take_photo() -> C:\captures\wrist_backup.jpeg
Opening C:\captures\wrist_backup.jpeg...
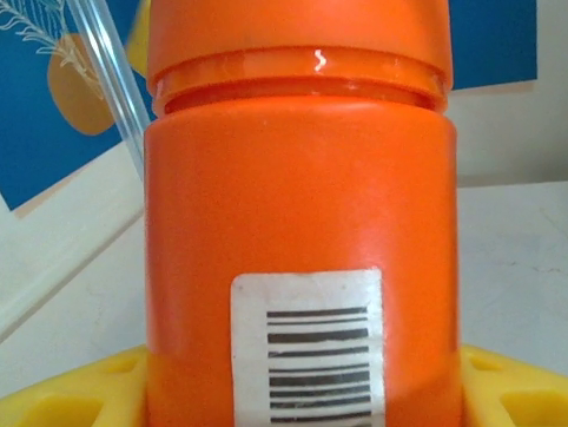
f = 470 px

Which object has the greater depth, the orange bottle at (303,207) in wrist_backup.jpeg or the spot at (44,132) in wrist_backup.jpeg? The spot at (44,132) in wrist_backup.jpeg
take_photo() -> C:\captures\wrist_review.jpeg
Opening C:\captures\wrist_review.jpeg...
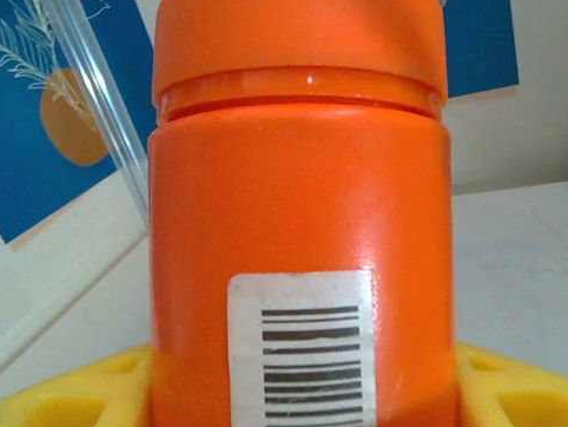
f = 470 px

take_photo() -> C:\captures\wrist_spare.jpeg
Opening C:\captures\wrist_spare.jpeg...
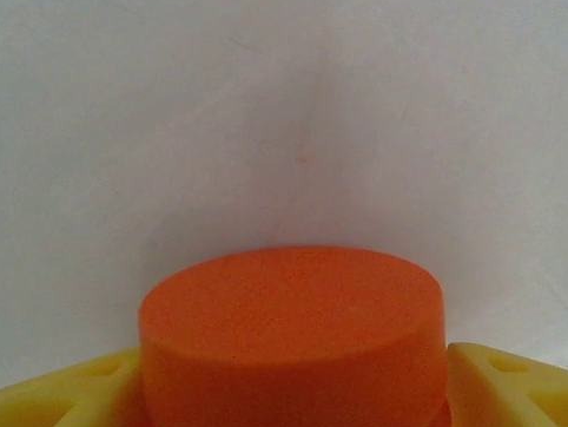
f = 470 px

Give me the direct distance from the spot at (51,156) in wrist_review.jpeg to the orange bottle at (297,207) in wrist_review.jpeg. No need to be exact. Approx. 751 millimetres
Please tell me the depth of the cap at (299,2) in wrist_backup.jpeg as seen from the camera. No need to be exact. Approx. 56 millimetres
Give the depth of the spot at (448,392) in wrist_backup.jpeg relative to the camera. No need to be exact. Approx. 65 millimetres
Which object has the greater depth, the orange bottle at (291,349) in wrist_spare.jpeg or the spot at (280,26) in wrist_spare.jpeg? The spot at (280,26) in wrist_spare.jpeg
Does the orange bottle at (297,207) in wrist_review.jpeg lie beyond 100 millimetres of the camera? Nope
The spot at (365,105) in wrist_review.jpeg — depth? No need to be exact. Approx. 61 millimetres
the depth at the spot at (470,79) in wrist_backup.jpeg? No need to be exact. Approx. 621 millimetres
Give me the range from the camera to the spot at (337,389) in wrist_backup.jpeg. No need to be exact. Approx. 57 millimetres
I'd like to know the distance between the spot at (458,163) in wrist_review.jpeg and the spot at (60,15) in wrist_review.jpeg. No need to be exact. Approx. 669 millimetres
